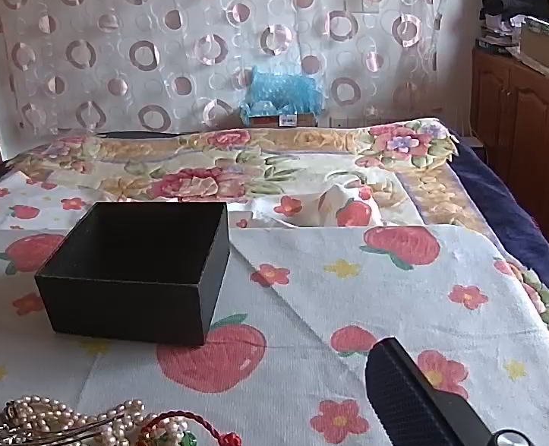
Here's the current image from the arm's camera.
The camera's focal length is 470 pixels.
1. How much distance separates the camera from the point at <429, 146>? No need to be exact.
1.4 m.
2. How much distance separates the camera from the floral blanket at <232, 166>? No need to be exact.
1.4 m.
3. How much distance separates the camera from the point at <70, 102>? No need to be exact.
2.1 m.
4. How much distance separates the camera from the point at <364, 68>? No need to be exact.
2.1 m.
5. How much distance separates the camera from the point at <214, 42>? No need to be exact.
2.1 m.
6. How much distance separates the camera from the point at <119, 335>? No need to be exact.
0.3 m.
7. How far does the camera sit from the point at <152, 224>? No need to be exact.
0.4 m.
